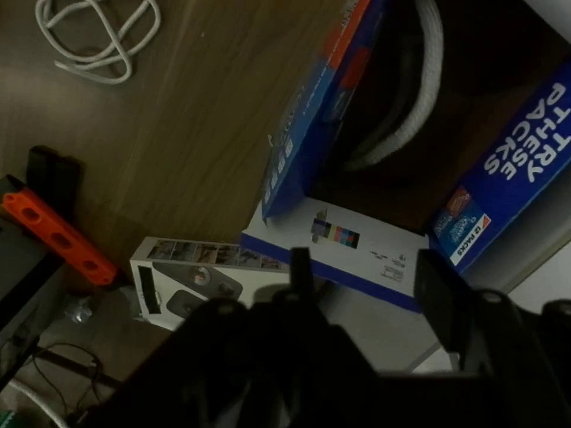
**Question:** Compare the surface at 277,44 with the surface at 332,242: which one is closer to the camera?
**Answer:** The surface at 332,242

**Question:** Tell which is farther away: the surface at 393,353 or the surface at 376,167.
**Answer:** The surface at 376,167

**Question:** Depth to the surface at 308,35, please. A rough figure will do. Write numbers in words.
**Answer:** Four hundred seventy-seven millimetres

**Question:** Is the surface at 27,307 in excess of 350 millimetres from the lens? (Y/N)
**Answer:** Y

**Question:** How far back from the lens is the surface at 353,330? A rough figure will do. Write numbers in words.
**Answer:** Five hundred forty-one millimetres

